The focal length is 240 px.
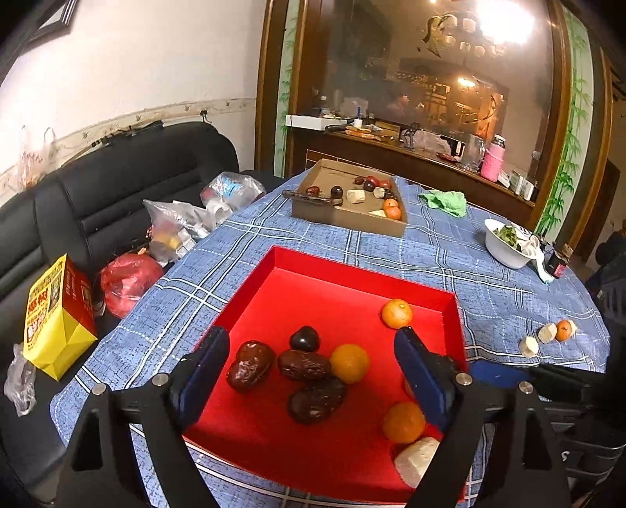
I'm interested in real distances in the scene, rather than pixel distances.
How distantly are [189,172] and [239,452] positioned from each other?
112.8 cm

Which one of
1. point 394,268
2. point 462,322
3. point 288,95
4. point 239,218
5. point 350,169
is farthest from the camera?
point 288,95

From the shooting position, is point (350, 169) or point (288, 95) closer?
point (350, 169)

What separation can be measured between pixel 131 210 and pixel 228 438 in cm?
96.3

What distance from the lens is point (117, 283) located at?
50.7cm

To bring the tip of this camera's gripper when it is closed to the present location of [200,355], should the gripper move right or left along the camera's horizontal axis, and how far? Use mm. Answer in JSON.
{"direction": "left", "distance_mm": 43}

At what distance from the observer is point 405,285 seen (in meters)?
0.267

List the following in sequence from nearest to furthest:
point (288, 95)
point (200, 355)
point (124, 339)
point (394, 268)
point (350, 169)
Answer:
point (200, 355), point (124, 339), point (394, 268), point (350, 169), point (288, 95)

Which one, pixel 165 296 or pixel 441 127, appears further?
pixel 441 127

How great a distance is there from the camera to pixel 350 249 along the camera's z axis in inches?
14.47

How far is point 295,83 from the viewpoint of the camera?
955mm

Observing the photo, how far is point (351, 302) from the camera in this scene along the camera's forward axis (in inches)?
10.80

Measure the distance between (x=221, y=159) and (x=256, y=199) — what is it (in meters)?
0.377

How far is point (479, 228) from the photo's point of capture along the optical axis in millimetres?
507

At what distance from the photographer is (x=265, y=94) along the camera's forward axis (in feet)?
3.618

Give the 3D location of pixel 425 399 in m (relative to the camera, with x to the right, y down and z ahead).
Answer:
(0.041, 0.049, 0.070)

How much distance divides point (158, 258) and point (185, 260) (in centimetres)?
56.1

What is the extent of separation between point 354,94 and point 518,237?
1039 millimetres

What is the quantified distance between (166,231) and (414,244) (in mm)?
768

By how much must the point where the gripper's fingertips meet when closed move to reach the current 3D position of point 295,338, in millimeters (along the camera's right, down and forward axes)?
(-15, 33, 77)

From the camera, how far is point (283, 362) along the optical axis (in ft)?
0.593

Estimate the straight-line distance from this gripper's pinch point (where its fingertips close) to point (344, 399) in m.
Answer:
0.083

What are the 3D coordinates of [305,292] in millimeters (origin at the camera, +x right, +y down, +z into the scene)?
(-8, 34, 280)

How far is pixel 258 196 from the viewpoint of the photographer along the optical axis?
94.9 cm

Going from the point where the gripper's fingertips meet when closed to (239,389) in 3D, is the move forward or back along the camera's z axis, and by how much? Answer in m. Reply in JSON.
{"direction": "forward", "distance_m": 0.035}

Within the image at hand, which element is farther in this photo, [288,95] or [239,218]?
[288,95]

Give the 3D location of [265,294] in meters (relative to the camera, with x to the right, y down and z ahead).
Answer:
(-0.054, 0.036, 0.270)
